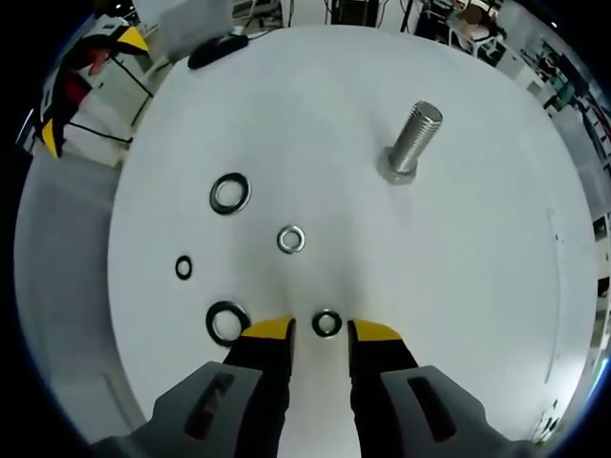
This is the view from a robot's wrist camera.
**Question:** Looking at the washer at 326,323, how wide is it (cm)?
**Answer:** 1.9 centimeters

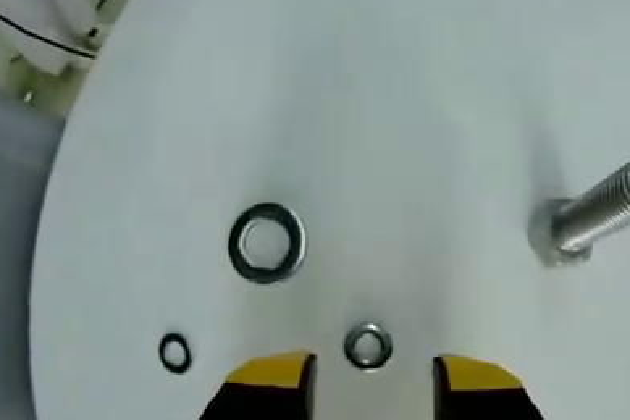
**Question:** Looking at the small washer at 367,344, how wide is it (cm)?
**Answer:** 1.9 centimeters

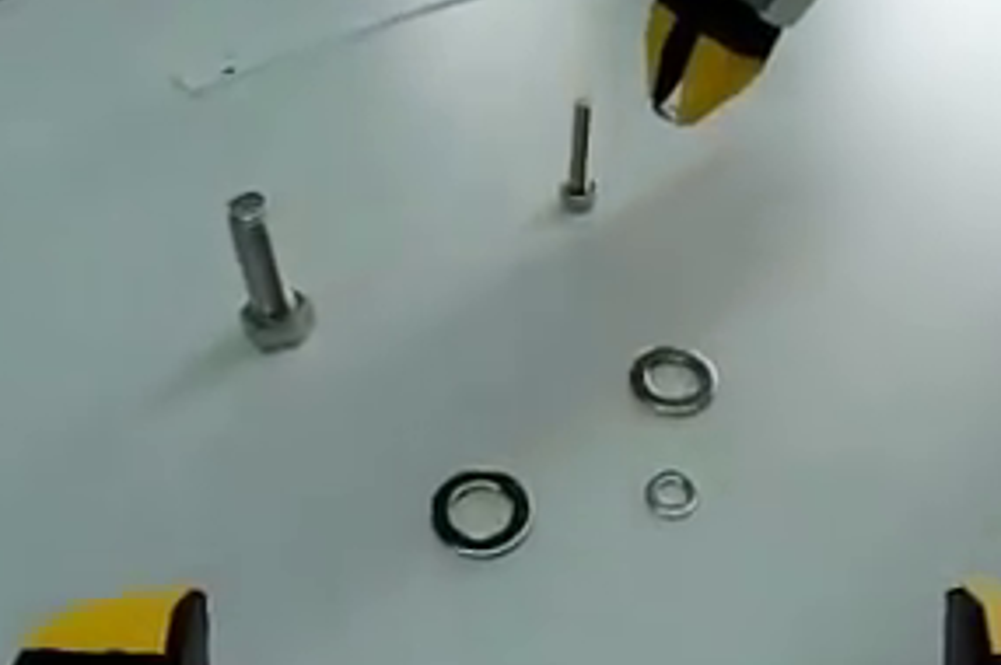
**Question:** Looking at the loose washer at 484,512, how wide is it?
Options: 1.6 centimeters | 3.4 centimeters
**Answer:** 3.4 centimeters

